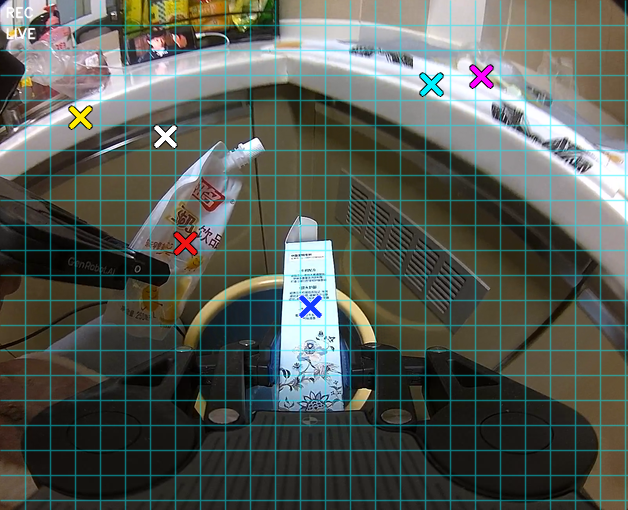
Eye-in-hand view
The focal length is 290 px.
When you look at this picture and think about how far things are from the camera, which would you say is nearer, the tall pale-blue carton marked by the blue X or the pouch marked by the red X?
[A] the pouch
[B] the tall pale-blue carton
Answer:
B
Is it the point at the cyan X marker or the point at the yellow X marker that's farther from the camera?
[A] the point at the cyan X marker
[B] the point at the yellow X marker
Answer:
B
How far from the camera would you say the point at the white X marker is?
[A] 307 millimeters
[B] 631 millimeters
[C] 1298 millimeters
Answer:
A
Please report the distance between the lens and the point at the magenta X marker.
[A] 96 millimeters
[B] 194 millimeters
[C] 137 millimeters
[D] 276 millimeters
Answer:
D
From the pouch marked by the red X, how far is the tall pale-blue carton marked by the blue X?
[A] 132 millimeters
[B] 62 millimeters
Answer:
A
